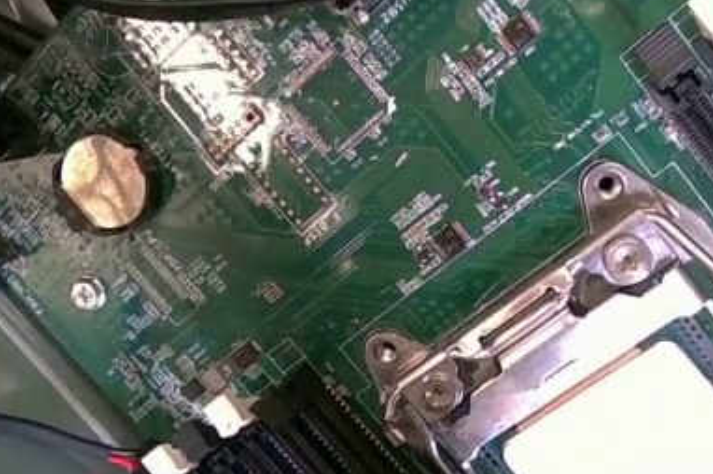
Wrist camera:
**To retreat from the coin battery at (105,181), should a gripper at the image's centre head left or right in the picture?**
Right.

**If the cpu were pushed directly toward the centre of the photo, which way would it move in the image, left or right?**
Left.

**If the screen darkens row by row starting at the bottom, which of the cpu or the coin battery at (105,181) goes dark first?**
The cpu.

**Taking x as the pixel column, increasing rightward, which object would argmin over x return: the cpu or the coin battery at (105,181)?**
The coin battery.

**If the screen darkens row by row starting at the bottom, which of the metal-framed socket or the cpu goes dark first?**
The cpu.

**Going by the picture, should the metal-framed socket be shifted left or right to make it more off-centre?**
Right.

